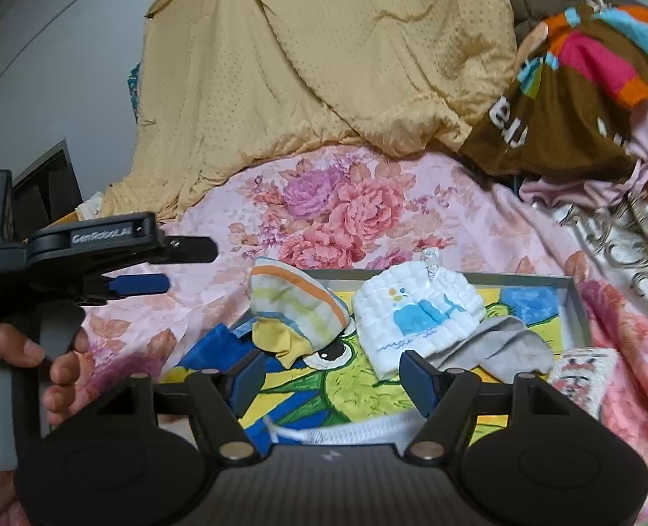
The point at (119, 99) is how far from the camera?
Approx. 41.3 inches.
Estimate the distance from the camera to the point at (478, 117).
Approx. 21.1 inches.
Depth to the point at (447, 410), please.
Approx. 2.7 inches.
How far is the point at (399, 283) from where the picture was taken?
Approx. 13.0 inches.
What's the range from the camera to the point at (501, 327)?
Approx. 10.1 inches.
